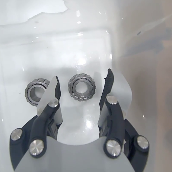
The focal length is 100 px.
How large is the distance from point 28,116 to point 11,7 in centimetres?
15.7

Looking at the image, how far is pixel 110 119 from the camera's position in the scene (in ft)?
0.252

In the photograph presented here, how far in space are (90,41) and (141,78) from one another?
0.083 metres

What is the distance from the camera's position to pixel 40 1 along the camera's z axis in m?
0.125

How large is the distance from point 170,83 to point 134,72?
0.130ft

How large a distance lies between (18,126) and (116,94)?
0.148 m

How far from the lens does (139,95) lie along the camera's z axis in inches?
4.08

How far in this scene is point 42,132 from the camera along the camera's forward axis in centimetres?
6.6

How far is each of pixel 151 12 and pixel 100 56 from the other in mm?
80

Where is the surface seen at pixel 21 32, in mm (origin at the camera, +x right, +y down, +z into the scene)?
(-89, -73, 129)

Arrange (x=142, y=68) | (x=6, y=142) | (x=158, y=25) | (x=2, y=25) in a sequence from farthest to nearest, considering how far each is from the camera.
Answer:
(x=6, y=142), (x=2, y=25), (x=142, y=68), (x=158, y=25)

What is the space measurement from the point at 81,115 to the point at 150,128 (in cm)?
9.0

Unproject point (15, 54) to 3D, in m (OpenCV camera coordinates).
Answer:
(-0.099, -0.043, 0.133)

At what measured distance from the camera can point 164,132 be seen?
79 mm

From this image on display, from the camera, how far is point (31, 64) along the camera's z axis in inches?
5.39

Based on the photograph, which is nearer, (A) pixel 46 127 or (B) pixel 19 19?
(A) pixel 46 127

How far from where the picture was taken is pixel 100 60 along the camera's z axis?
0.475ft

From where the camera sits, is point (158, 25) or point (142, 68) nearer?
point (158, 25)

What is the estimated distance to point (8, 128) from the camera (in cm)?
14.7

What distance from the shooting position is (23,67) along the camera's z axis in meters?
0.136

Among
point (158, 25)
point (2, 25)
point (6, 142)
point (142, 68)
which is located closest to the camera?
point (158, 25)

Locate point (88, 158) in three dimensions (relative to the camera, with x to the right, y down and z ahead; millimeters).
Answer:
(1, 39, 57)

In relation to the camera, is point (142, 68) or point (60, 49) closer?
point (142, 68)
